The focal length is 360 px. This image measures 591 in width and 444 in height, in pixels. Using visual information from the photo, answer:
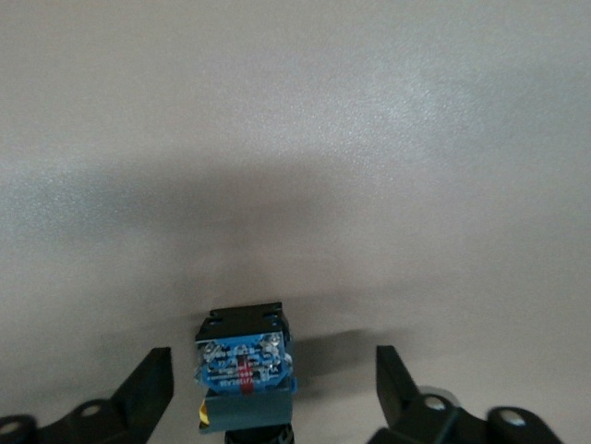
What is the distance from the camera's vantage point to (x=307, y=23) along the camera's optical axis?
136 mm

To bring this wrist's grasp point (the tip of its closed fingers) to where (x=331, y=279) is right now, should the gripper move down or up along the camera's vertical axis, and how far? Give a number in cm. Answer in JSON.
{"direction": "up", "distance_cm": 3.6}

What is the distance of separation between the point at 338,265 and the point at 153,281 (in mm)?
79

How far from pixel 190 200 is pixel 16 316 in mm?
92

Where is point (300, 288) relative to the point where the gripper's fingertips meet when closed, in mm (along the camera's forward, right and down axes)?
(-10, 12, -32)

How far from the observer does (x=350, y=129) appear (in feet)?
0.472

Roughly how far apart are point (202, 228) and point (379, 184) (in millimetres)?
75

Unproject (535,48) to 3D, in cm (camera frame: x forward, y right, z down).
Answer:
(14.1, 9.5, -7.0)

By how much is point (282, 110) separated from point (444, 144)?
2.67 inches

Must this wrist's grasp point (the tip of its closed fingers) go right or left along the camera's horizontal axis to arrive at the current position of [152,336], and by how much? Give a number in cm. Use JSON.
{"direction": "left", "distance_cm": 5.3}

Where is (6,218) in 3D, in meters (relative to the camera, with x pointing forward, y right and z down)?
(0.145, -0.119, -0.002)

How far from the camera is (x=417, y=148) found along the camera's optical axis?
0.479 ft

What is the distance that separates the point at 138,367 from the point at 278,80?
0.396 feet

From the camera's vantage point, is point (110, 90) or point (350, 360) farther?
point (350, 360)

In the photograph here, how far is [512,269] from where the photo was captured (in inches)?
6.15

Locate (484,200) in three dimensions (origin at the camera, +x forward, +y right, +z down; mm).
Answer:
(151, 79, -10)

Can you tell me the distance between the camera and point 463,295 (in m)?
0.158

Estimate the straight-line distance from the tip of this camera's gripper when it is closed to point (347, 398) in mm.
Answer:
40

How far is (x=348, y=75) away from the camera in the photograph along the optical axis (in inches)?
5.52

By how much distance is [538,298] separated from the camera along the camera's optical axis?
0.159 m

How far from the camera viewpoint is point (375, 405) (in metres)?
0.165

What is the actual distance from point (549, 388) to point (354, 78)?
0.552 feet

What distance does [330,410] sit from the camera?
0.165 m
